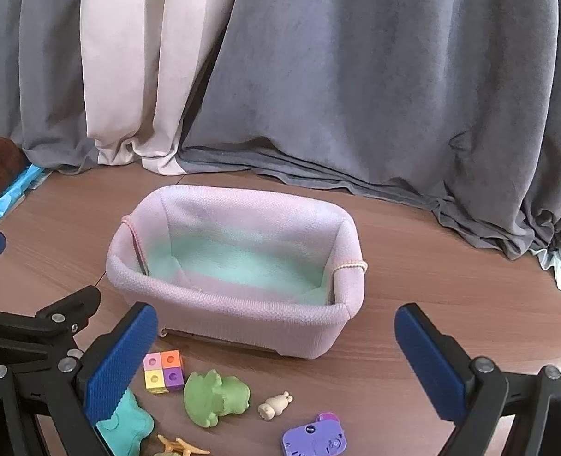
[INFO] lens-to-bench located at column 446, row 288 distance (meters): 0.37
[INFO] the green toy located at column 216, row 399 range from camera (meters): 0.21
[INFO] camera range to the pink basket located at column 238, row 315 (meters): 0.21
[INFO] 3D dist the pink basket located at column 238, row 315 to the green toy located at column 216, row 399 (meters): 0.08
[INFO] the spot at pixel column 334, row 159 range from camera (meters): 0.53
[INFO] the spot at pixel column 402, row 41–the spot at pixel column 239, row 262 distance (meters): 0.40
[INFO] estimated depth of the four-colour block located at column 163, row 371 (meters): 0.24
